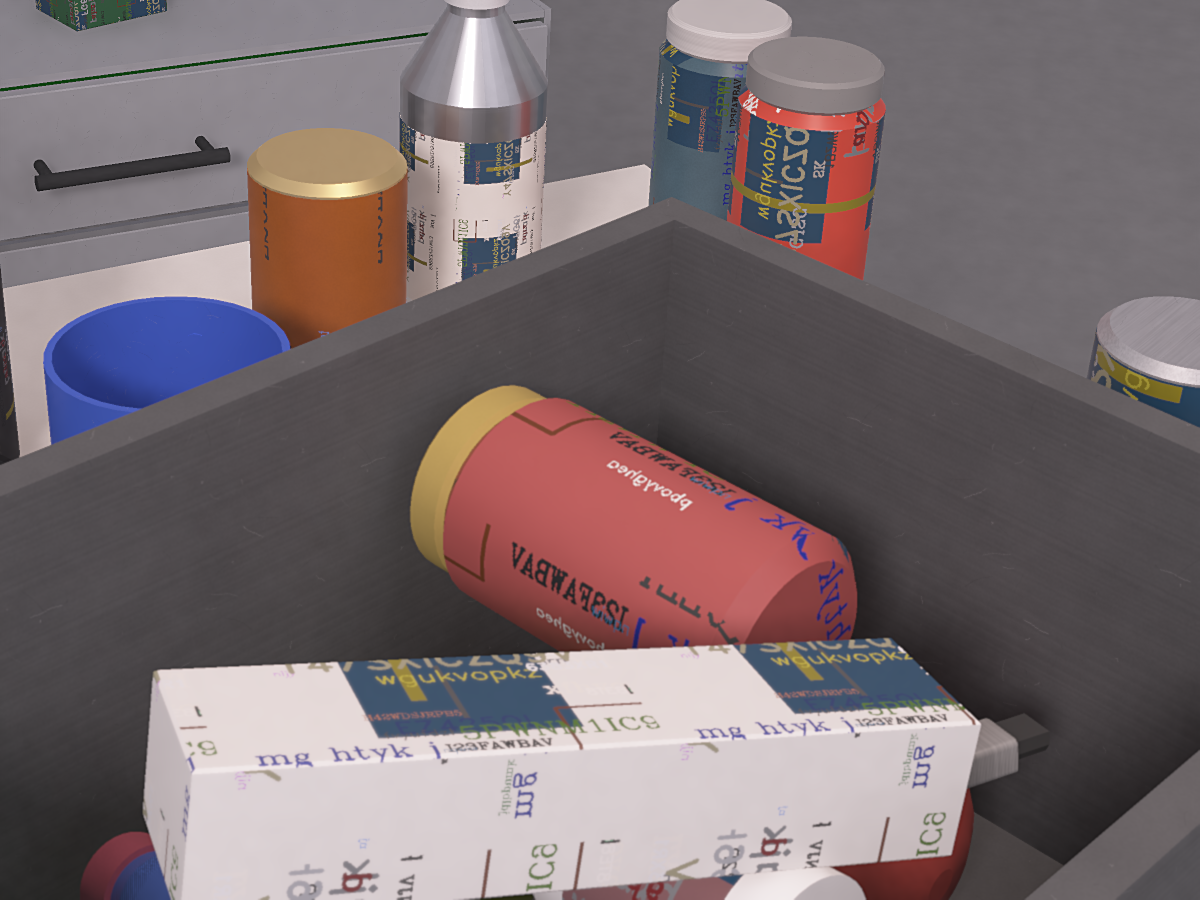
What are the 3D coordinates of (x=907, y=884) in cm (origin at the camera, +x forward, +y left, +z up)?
(61.4, -9.0, -12.7)

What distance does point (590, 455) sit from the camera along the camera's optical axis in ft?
2.052

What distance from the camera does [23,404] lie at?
3.029ft

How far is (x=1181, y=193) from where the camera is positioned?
9.199 feet

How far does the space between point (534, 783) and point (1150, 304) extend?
1.367ft

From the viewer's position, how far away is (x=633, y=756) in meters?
0.473

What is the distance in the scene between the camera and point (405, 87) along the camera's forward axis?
3.109 feet

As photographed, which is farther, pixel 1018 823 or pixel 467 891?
pixel 1018 823

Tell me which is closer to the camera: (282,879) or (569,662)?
(282,879)

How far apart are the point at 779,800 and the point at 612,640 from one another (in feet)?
0.393

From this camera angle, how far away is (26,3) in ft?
5.088

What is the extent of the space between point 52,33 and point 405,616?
3.067ft

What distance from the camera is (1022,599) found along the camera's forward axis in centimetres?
67.2

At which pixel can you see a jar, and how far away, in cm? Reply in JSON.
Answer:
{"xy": [809, 148], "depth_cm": 92.0}

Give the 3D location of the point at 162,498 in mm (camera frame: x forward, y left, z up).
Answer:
(596, 124, -14)

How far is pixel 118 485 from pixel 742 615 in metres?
0.176

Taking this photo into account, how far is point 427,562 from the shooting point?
2.288 feet

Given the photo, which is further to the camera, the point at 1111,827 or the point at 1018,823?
the point at 1018,823
